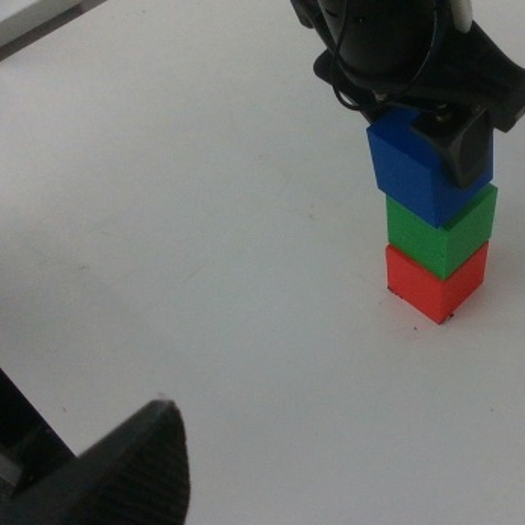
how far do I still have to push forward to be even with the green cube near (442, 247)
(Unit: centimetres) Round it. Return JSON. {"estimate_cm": 29}
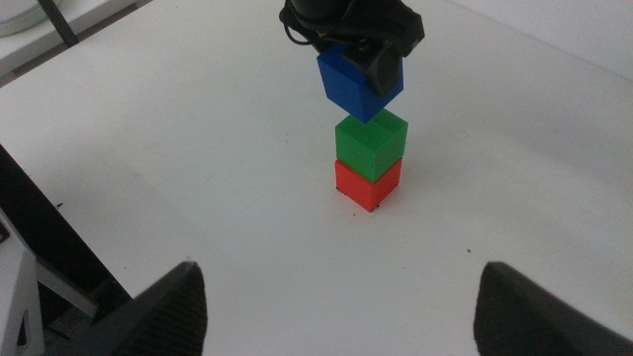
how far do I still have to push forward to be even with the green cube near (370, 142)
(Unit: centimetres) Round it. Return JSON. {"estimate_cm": 29}
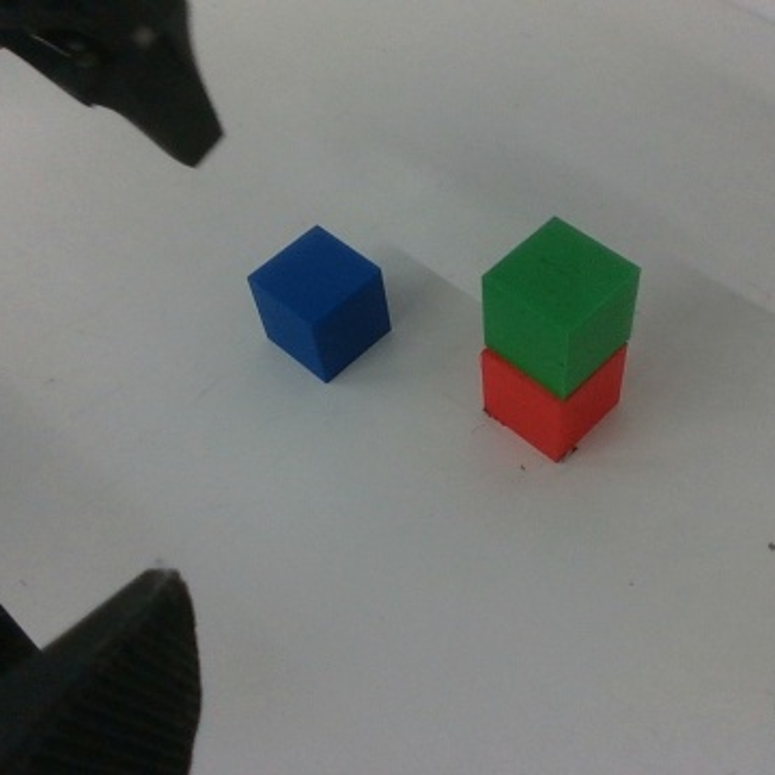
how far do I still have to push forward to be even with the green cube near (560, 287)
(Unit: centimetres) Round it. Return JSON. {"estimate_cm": 30}
